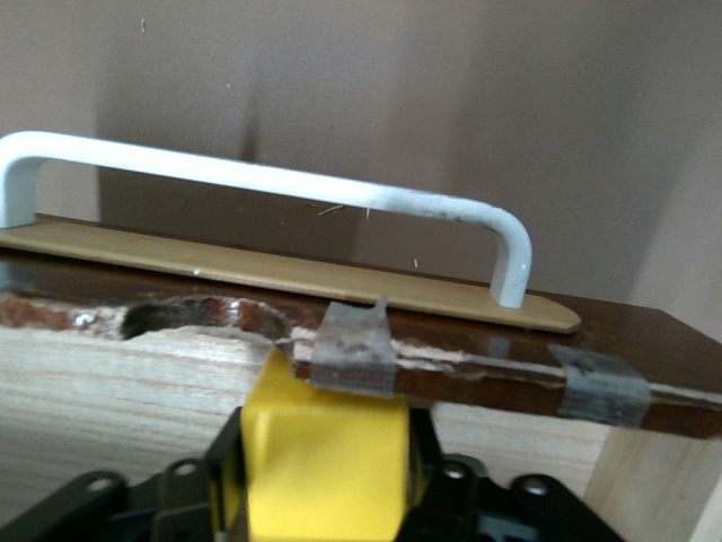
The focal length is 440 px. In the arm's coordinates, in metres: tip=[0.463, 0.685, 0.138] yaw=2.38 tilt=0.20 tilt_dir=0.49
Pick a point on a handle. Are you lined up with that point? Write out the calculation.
Handle: at (24, 149)
Where the gripper would land: (335, 431)
Gap right in the picture ≈ -0.085 m
Gap up in the picture ≈ 0.105 m
Picture right, in the arm's axes = (cos(yaw), sin(yaw)) = (cos(2.38), sin(2.38)) = (-0.724, 0.690)
Picture up, in the arm's axes = (-sin(yaw), cos(yaw)) = (-0.690, -0.724)
Move = gap right × picture right + gap up × picture up = -0.085 × (-0.724, 0.690) + 0.105 × (-0.690, -0.724) = (-0.011, -0.135) m
Target = tip + move = (0.463, 0.685) + (-0.011, -0.135) = (0.452, 0.550) m
Length of the move = √((-0.011)² + (-0.135)²) = 0.135 m
Lined up (within 0.02 m)? 0.135 ≥ 0.02, so no
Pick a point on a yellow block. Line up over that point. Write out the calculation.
Yellow block: at (327, 452)
Where the gripper would land: (335, 431)
Gap right in the picture ≈ 0.002 m
Gap up in the picture ≈ 0.018 m (measured in the arm's xy plane; from this camera angle, the point appears below the landing spot)
Picture right, in the arm's axes = (cos(yaw), sin(yaw)) = (cos(2.38), sin(2.38)) = (-0.724, 0.690)
Picture up, in the arm's axes = (-sin(yaw), cos(yaw)) = (-0.690, -0.724)
Move = gap right × picture right + gap up × picture up = 0.002 × (-0.724, 0.690) + 0.018 × (-0.690, -0.724) = (-0.014, -0.012) m
Target = tip + move = (0.463, 0.685) + (-0.014, -0.012) = (0.449, 0.673) m
Length of the move = √((-0.014)² + (-0.012)²) = 0.018 m
Lined up before the move (within 0.02 m)? 0.018 < 0.02, so yes
